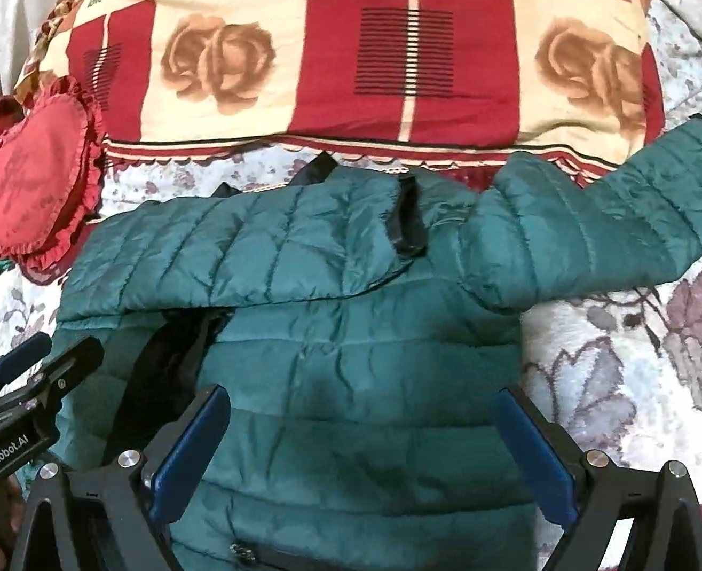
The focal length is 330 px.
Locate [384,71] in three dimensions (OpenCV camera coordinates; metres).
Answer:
(0.040, -0.263, 0.342)

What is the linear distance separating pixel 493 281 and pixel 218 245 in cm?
20.9

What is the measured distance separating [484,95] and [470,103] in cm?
2.3

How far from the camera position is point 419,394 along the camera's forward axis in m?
0.168

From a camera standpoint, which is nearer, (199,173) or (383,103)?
(383,103)

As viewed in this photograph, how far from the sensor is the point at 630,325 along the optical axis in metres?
0.200

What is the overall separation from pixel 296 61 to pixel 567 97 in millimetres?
346

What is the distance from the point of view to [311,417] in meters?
0.170

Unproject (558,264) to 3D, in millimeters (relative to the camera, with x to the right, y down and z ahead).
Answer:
(125, -13, 170)

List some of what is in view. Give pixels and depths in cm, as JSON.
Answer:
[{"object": "zip pocket", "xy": [333, 566], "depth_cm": 11.7}]

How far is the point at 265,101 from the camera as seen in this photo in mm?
373

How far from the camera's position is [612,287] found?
174mm

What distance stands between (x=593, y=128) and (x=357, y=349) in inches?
15.45

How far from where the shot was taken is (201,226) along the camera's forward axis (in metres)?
0.279

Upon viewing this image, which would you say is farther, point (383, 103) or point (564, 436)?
point (383, 103)

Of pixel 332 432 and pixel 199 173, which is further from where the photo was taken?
pixel 199 173

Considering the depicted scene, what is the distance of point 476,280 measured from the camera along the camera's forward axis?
0.193 meters

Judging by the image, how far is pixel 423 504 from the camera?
130 millimetres
